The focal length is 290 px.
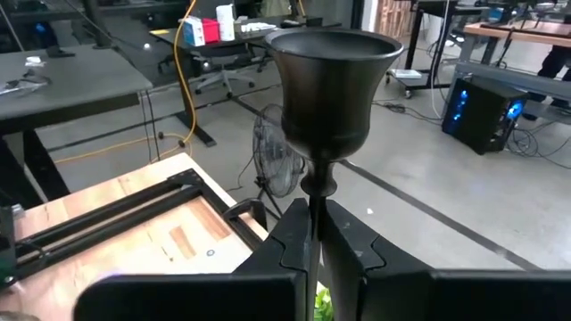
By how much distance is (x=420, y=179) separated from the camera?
6.781 feet

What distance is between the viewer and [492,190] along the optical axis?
197.6 cm

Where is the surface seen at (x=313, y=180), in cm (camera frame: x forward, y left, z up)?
(9.9, -0.8, -0.6)

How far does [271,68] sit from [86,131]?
2.552 metres

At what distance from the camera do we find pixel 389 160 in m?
2.261

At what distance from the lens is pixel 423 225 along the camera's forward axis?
1702 mm

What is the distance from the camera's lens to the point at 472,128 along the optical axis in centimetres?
239.2

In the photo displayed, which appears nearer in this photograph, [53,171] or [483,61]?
[53,171]

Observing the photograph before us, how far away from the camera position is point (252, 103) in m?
3.221

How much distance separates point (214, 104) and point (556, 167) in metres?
3.128

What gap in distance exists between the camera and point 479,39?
2.666 metres

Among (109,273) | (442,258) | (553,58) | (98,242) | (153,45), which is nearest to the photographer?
(109,273)

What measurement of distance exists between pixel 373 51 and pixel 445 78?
3867 millimetres

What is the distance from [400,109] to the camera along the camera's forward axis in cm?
306.8

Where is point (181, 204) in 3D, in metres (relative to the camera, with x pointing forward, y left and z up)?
(0.588, 0.222, -0.085)

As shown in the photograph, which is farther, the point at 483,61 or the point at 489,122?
the point at 483,61

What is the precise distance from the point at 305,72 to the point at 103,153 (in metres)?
2.829

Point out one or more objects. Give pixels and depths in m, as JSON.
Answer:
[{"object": "candlestick", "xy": [332, 81], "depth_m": 0.077}]
